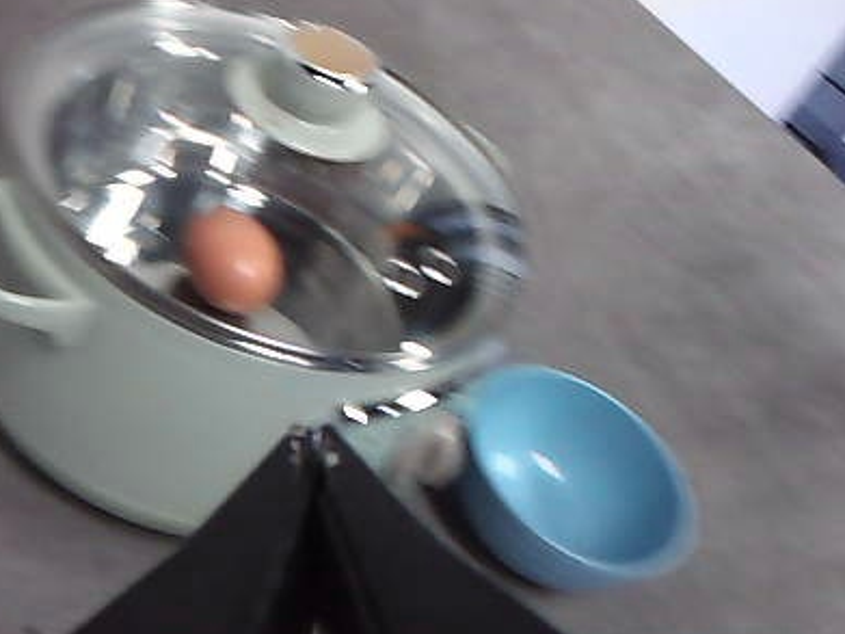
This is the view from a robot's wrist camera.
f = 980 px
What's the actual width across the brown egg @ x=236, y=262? 4.4 centimeters.
